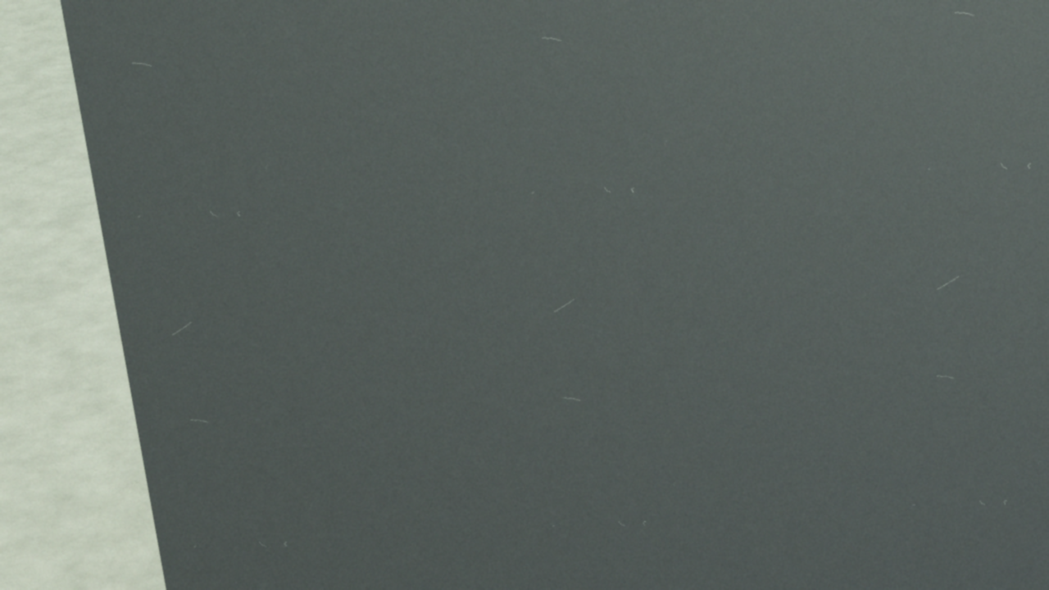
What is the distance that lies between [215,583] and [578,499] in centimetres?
8.2

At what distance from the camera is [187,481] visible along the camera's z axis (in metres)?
0.372

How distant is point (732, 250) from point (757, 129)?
26 mm

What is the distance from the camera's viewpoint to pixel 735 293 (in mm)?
354

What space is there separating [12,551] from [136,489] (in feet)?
0.659

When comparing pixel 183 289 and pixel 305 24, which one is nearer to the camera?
pixel 305 24

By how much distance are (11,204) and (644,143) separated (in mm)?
3357

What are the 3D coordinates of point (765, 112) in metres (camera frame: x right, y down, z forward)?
(0.047, -0.035, 0.337)

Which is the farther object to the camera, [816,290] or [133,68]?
[816,290]

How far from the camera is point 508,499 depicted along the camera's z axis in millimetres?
375

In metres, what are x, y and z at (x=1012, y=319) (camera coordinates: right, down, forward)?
(0.100, 0.005, 0.358)

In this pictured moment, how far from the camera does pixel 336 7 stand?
0.327 meters

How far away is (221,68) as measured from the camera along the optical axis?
0.332 m

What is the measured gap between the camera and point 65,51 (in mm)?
4459

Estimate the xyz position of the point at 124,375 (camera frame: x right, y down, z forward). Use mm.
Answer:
(-647, 131, 2813)

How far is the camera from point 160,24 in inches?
12.91

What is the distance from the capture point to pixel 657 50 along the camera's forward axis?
332 millimetres

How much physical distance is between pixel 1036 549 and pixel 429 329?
0.470ft

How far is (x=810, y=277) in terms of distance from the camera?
0.353 metres

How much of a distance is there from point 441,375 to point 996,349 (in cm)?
11.6
